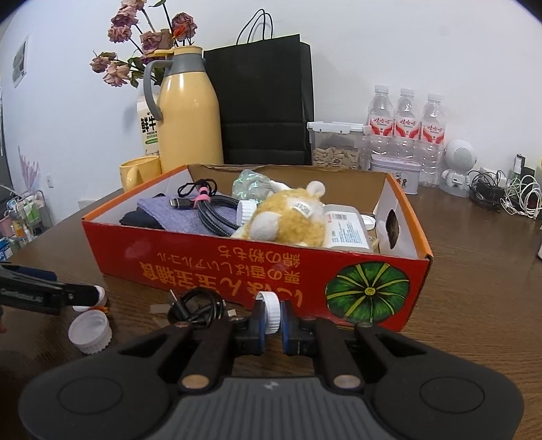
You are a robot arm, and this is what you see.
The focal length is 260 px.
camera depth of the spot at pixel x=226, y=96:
558 mm.
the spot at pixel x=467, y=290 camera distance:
205 mm.
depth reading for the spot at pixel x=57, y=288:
141 mm.
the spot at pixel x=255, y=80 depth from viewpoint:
517 mm.
